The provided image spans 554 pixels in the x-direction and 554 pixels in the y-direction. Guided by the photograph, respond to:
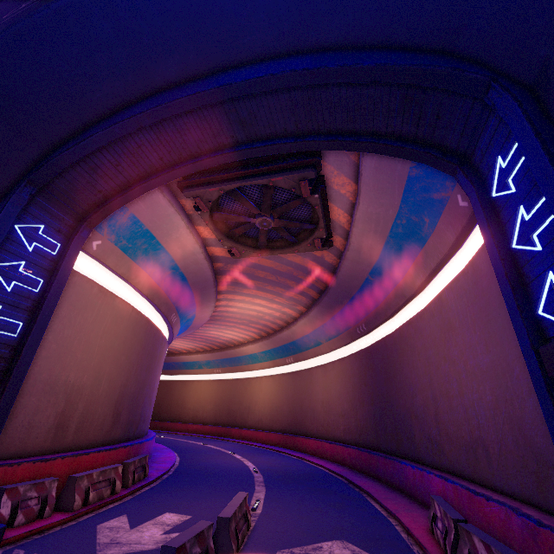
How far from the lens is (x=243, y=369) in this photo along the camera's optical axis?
39688 mm

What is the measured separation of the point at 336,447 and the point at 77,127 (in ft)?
78.7

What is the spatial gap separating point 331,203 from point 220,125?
5870 millimetres

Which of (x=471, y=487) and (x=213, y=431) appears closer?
(x=471, y=487)

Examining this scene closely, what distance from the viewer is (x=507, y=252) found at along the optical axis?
19.4 ft

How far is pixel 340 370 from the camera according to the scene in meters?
23.4

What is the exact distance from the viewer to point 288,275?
65.2 ft

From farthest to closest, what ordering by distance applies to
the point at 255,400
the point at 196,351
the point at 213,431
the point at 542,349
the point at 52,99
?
the point at 196,351, the point at 213,431, the point at 255,400, the point at 52,99, the point at 542,349

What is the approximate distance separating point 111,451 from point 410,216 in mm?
15950

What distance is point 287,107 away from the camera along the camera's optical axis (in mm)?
8539

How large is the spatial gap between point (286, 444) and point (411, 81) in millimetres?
30835

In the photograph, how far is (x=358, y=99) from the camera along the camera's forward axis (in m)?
7.70

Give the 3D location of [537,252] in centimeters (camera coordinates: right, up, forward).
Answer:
(478, 45, 509)

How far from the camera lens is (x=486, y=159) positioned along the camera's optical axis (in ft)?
21.4

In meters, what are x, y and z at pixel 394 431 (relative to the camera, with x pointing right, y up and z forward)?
(6.39, -8.42, 15.09)

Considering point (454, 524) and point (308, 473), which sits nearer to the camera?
point (454, 524)

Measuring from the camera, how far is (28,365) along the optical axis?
328 inches

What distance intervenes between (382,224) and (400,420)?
10.3 metres

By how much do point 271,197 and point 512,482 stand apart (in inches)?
455

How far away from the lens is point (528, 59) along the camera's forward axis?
4.84 metres

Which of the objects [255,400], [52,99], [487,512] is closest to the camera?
[487,512]

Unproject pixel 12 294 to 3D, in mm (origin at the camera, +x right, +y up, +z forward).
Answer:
(-7861, -528, 8234)

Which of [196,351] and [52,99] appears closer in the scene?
[52,99]
